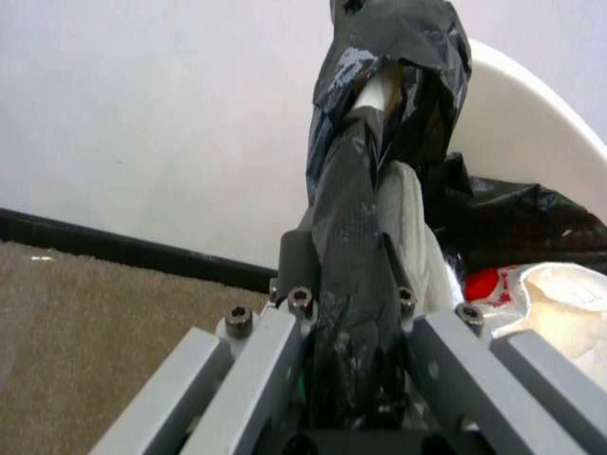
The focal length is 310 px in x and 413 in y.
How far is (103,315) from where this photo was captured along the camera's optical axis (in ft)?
1.47

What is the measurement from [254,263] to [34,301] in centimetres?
31.2

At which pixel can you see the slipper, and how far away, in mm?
(415, 220), 143 mm

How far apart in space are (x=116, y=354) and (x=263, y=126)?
12.40 inches

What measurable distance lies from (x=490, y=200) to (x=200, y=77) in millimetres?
301

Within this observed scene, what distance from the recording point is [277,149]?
0.41 metres

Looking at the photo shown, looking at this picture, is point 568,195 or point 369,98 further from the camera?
point 568,195

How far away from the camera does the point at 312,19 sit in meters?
0.33

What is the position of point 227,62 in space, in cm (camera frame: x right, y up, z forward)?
(-8.2, 13.7, 34.0)

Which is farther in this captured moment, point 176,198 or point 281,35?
point 176,198

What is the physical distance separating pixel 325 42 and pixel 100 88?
25.3cm

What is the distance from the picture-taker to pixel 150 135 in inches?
14.94

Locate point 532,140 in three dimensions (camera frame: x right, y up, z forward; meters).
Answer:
(0.126, 0.036, 0.167)

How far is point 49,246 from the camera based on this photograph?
0.46 meters

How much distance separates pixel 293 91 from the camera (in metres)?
0.37

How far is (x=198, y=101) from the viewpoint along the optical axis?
361 millimetres

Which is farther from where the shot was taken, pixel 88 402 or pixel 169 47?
pixel 88 402

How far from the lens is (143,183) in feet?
1.38

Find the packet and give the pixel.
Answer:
[490, 284]
